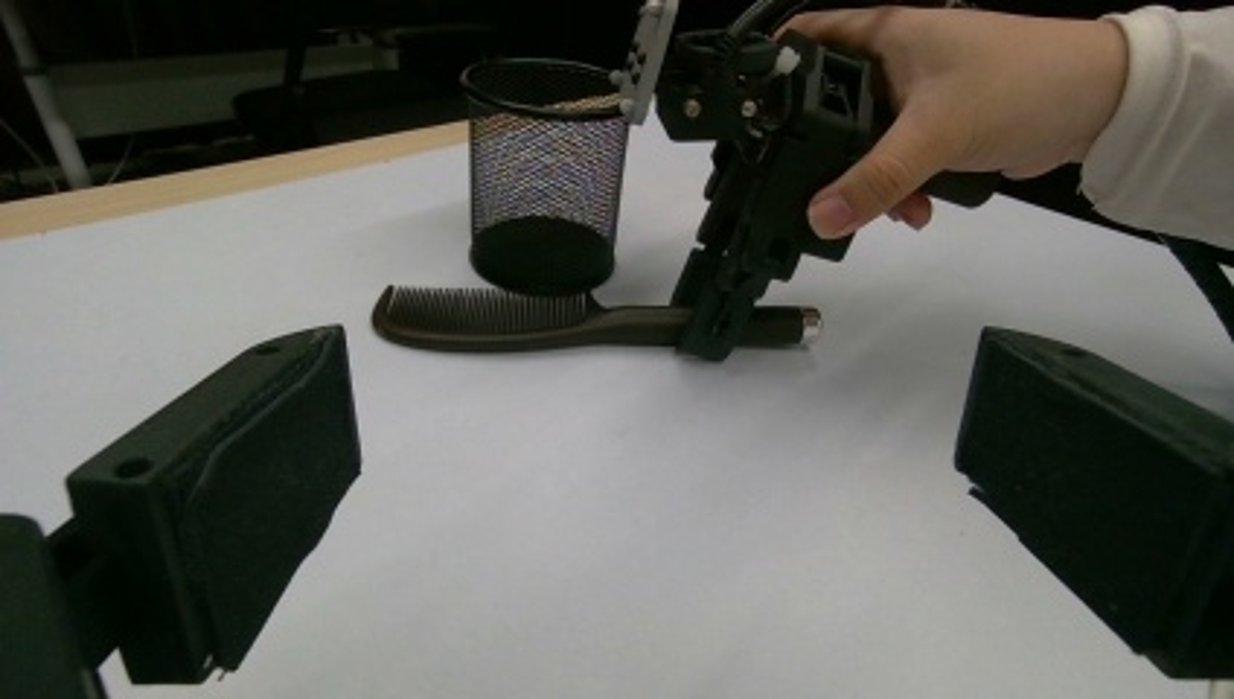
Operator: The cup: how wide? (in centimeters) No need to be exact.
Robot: 8 cm
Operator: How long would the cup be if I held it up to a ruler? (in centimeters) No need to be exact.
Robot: 13 cm
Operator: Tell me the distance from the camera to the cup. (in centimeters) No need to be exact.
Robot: 28 cm
